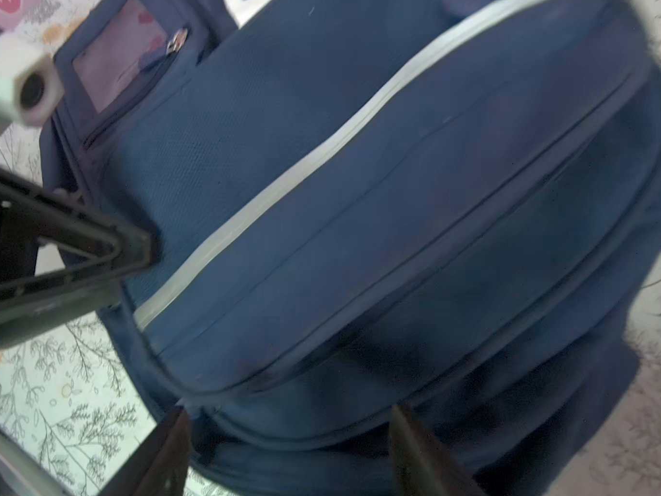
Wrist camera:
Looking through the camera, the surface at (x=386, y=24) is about 15 cm away.
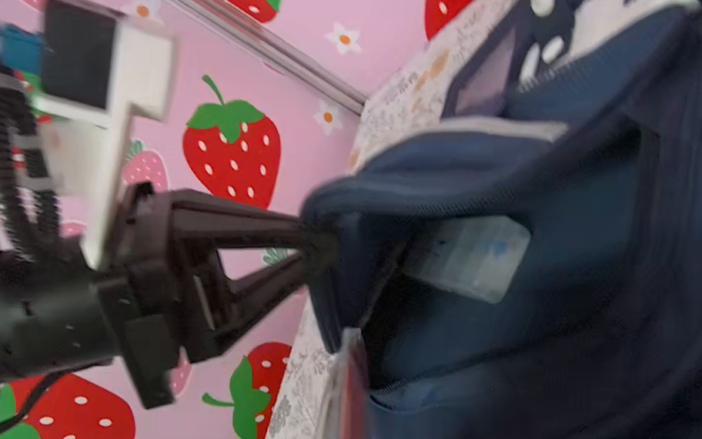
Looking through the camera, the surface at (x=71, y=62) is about 19 cm away.
